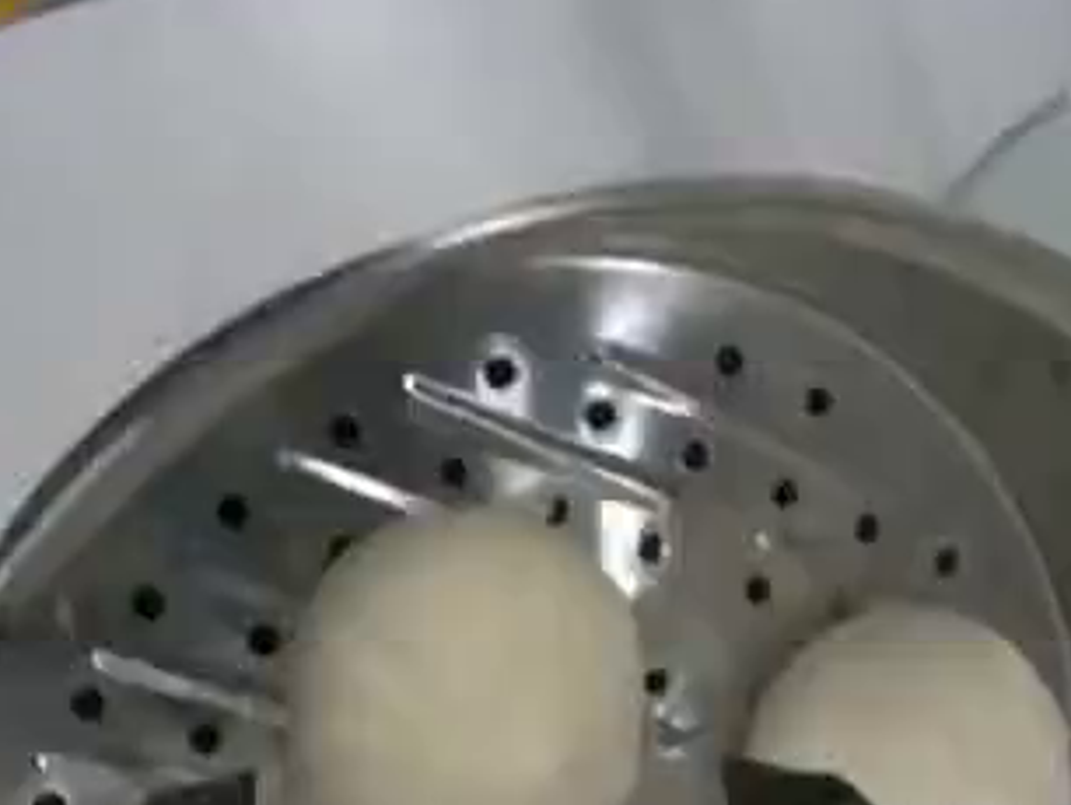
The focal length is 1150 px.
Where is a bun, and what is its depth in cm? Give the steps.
Position in the image: (460, 705)
Edge pixels: (291, 667), (641, 735)
Apparent size = √((641 − 291)² + (735 − 667)²) = 357 px
True size ≈ 6.7 cm
Depth = focal length × true size ÷ apparent size = 1150 × 6.7 ÷ 357 = 21.6 cm
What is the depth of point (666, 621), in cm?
25.9
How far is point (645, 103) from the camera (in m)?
0.41
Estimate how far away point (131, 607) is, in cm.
22.6
